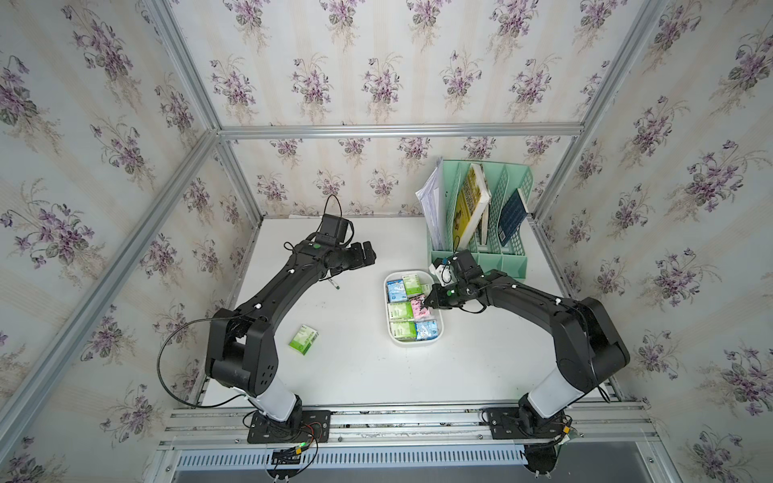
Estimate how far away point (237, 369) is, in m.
0.455
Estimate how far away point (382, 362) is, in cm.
86.1
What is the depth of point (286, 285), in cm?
52.8
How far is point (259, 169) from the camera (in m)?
1.104
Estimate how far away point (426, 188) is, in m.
0.902
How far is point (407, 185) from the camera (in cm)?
116.2
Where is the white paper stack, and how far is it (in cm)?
(431, 194), 89.3 cm
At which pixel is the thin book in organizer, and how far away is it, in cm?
(485, 218), 102.8 cm
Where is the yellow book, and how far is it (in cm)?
(477, 194), 93.0 cm
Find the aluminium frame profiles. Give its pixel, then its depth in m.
(192, 168), 0.810 m
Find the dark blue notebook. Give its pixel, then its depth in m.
(515, 211), 1.054 m
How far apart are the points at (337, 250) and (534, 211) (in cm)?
93.5
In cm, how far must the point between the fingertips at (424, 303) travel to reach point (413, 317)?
5.5
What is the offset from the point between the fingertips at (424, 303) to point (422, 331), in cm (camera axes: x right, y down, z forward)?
-1.0, 8.1, -1.6
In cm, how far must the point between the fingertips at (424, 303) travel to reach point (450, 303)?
11.4
